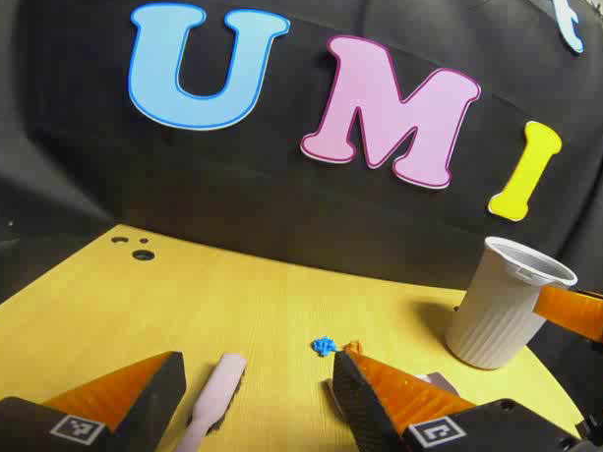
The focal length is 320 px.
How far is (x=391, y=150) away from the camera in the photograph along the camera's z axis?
1.929ft

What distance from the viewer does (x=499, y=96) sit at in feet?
1.703

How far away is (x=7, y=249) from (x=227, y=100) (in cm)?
68.1

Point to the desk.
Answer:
[98, 318]

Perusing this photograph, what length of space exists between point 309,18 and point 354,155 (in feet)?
1.039

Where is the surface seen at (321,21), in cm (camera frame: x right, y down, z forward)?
(5.2, -42.0, 45.9)

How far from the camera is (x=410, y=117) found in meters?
0.557

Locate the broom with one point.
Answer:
(207, 414)

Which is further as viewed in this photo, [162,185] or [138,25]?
[162,185]

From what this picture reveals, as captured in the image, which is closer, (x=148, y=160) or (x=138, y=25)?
(x=138, y=25)

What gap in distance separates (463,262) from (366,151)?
0.421m

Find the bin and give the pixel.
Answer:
[505, 304]

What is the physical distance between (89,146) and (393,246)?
75.5 cm

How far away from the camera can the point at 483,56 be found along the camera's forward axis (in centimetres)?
48.0

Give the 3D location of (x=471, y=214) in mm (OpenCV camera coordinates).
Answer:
(402, -26, 663)

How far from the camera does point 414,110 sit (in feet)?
1.802

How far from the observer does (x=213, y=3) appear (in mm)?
429

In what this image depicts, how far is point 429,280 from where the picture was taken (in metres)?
0.765

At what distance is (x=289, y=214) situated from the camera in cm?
67.6
